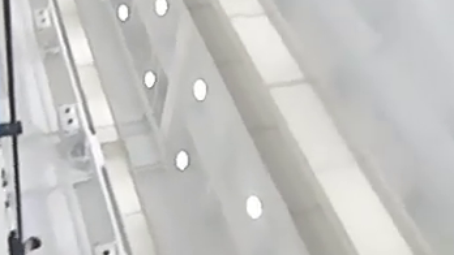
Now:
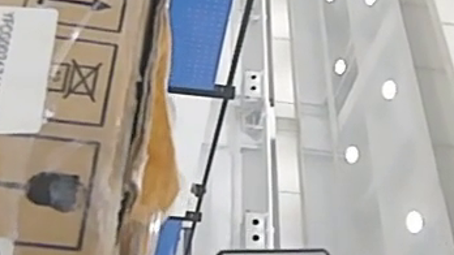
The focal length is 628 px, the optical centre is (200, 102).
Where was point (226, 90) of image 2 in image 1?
[27, 127]
